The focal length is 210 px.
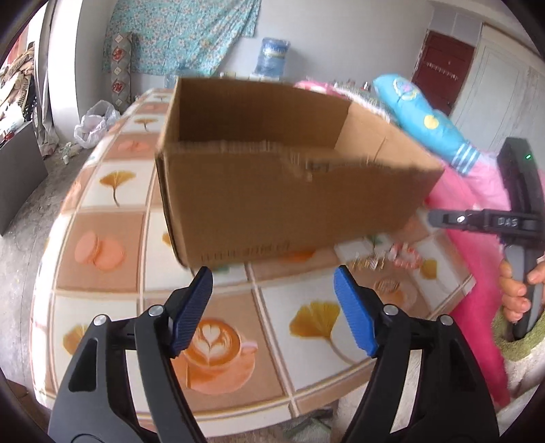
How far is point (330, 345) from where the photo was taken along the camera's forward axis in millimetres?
144

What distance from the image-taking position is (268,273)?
0.595 feet

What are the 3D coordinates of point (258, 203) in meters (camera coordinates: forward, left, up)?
(0.127, 0.010, 0.009)

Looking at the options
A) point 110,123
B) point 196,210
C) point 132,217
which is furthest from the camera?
point 110,123

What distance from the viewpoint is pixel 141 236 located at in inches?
6.69

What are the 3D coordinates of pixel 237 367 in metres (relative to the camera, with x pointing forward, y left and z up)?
(0.119, 0.026, -0.105)

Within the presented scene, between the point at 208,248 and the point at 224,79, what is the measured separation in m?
0.236

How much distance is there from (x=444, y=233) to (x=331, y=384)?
0.319 meters

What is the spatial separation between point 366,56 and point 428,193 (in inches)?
101.82

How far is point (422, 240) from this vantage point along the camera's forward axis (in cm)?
26.2

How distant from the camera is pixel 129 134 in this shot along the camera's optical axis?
28.3cm

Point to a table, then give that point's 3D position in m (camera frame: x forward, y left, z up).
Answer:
(112,307), at (0.118, 0.127, -0.070)

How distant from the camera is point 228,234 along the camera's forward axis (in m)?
0.140

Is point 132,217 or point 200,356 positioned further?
point 132,217

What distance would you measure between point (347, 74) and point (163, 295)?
2.636 metres

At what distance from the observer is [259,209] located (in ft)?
0.431

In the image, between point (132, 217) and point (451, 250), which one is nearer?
point (132, 217)

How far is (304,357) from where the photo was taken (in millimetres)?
134
